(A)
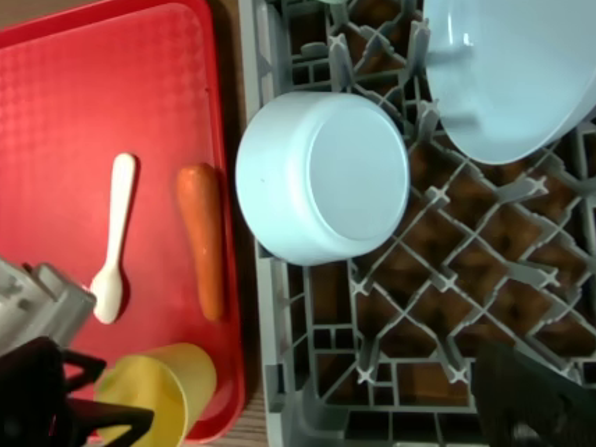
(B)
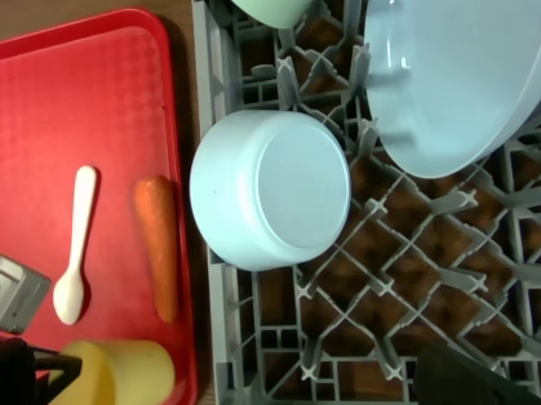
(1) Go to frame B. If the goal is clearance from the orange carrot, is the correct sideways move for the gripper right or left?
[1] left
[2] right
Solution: [2]
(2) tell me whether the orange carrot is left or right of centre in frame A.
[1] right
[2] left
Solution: [2]
